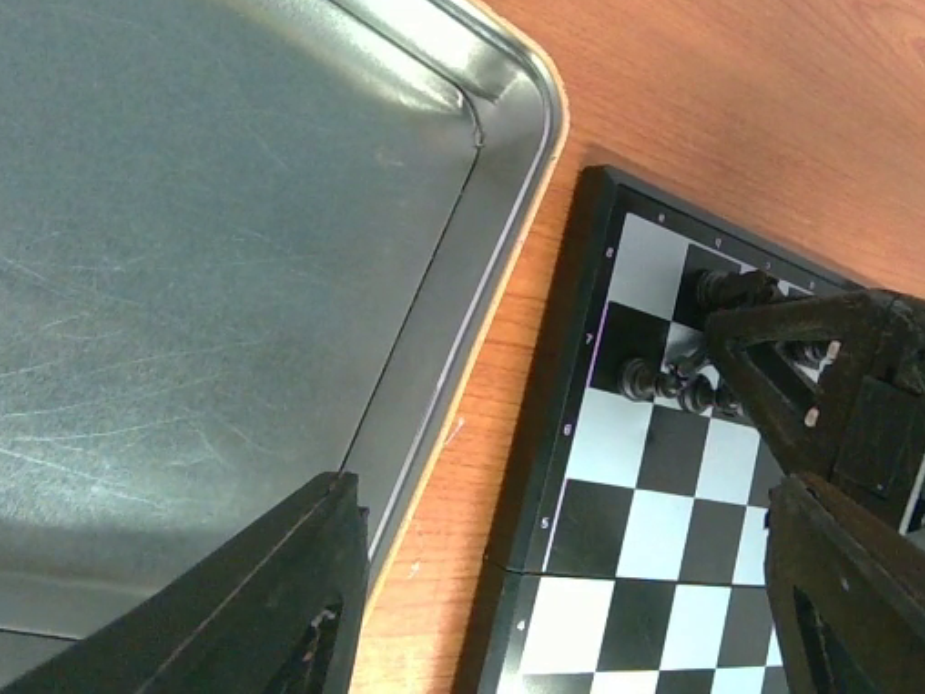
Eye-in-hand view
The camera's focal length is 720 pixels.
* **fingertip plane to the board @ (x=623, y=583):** 4.4 inches
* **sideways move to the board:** Right: 0.8 inches
